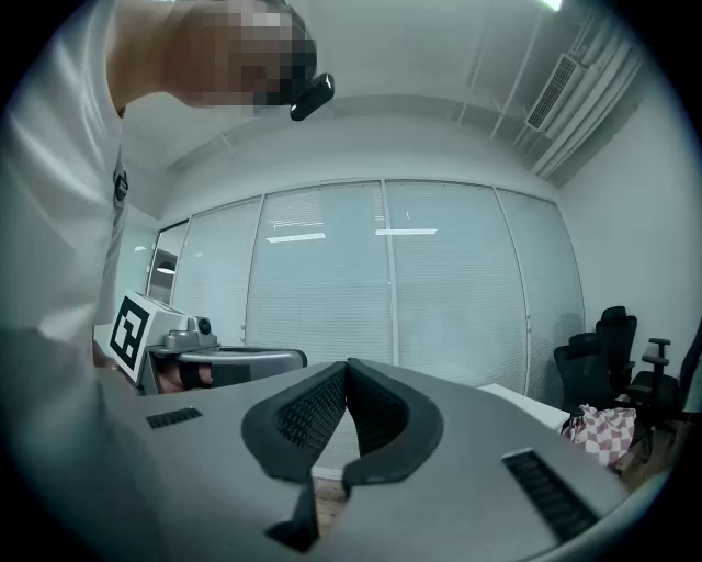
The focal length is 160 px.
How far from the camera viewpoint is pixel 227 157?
5.099ft

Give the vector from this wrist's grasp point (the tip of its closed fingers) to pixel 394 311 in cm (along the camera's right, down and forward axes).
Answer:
(28.1, 15.9, 92.6)

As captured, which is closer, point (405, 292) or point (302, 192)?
point (405, 292)

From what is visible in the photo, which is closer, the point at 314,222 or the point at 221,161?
the point at 314,222

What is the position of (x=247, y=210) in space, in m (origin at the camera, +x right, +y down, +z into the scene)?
(-0.957, -0.624, 1.314)

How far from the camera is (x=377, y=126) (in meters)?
1.412

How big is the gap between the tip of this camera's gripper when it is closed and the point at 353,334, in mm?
977

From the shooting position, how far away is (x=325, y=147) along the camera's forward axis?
54.68 inches

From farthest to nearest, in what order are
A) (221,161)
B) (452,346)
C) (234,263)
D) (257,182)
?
(221,161) > (257,182) > (234,263) > (452,346)

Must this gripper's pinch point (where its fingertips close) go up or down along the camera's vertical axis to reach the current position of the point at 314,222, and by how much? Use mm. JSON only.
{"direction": "up", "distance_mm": 484}

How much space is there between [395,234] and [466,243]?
560mm

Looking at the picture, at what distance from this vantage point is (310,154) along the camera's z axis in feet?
4.539

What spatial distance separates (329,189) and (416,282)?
3.331 feet

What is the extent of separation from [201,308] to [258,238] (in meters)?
0.824

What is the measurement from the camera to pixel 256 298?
1131 millimetres

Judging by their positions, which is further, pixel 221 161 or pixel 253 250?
pixel 221 161

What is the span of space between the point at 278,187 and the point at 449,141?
182.2 cm

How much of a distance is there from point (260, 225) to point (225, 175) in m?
1.058

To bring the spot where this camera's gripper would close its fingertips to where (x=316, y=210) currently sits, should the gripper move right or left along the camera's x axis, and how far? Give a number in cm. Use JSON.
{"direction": "left", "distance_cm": 27.2}

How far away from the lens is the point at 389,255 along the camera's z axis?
44.04 inches

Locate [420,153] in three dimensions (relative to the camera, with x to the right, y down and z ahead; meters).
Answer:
(0.657, -1.190, 1.290)

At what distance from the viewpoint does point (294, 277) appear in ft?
3.747

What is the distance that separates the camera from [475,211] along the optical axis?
1143 millimetres

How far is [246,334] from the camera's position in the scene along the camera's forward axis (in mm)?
1076

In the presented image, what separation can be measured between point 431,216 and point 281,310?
131.4cm

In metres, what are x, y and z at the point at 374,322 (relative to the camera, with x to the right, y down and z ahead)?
(0.148, 0.284, 1.038)

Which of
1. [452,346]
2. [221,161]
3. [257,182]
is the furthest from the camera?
[221,161]
